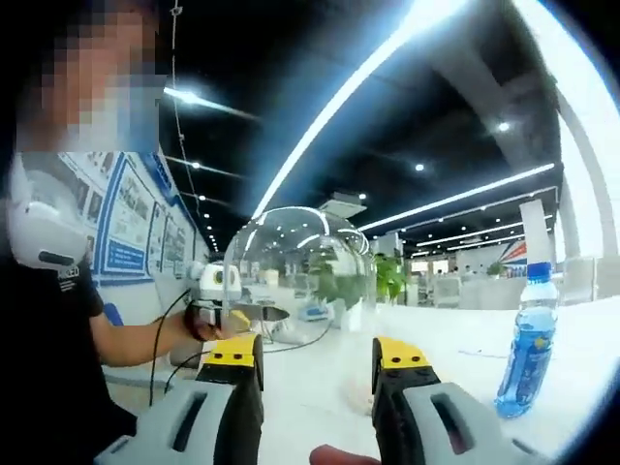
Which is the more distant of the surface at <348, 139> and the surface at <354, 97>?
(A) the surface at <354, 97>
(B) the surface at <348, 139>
B
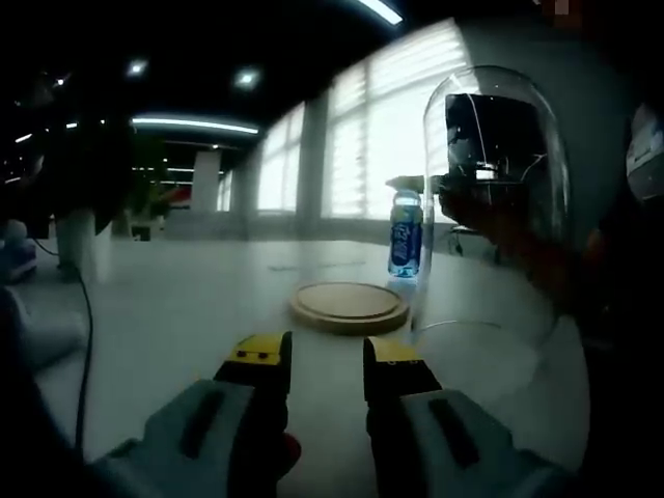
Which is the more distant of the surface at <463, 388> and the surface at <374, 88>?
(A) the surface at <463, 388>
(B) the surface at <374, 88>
B
